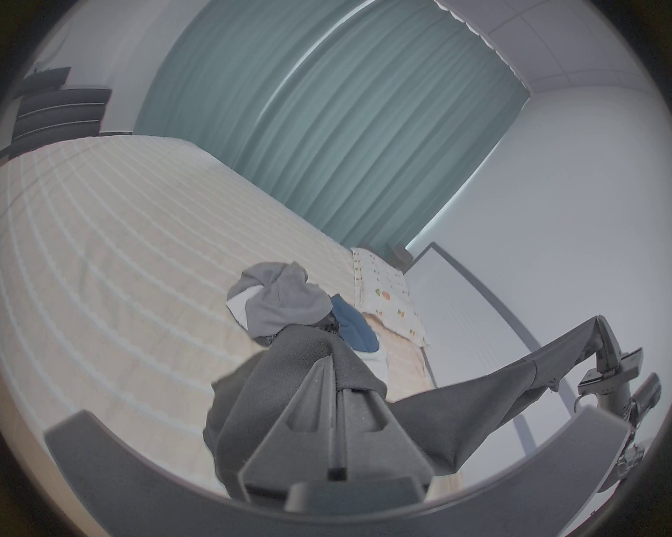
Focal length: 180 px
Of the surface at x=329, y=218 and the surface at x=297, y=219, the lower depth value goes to the surface at x=297, y=219.
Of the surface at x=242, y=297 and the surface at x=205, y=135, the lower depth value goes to the surface at x=242, y=297.
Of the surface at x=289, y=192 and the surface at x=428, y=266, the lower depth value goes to the surface at x=428, y=266.
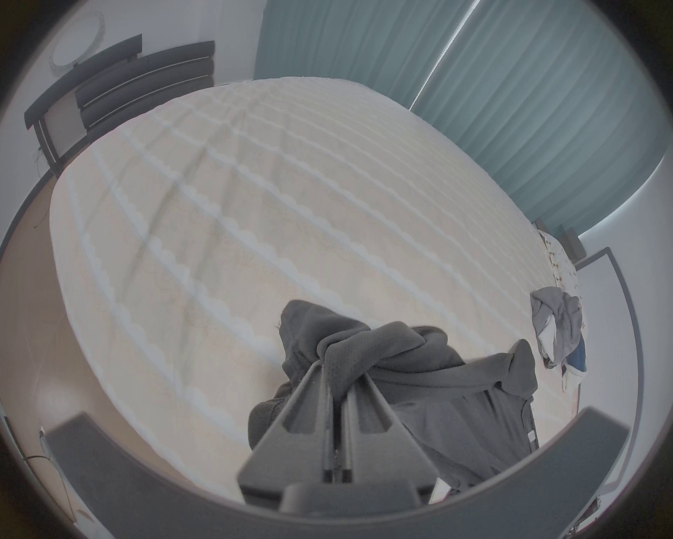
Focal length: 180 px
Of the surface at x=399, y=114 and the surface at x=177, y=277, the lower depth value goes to the surface at x=177, y=277.
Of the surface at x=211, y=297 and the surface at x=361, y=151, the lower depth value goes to the surface at x=211, y=297.
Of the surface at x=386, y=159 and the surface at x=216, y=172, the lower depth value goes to the surface at x=216, y=172.
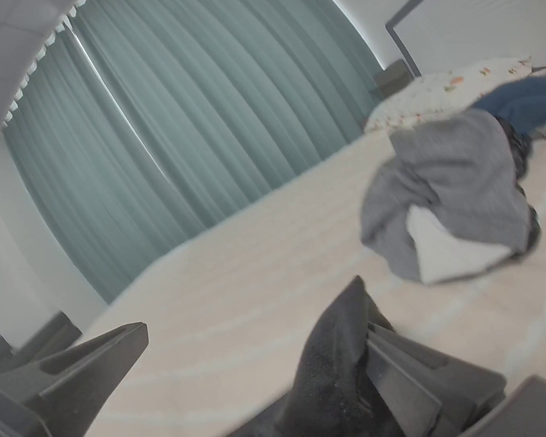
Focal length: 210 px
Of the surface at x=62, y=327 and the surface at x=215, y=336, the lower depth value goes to the surface at x=215, y=336.
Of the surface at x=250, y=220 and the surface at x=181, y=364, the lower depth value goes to the surface at x=181, y=364.
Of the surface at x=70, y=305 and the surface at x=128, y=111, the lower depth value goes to the surface at x=128, y=111.
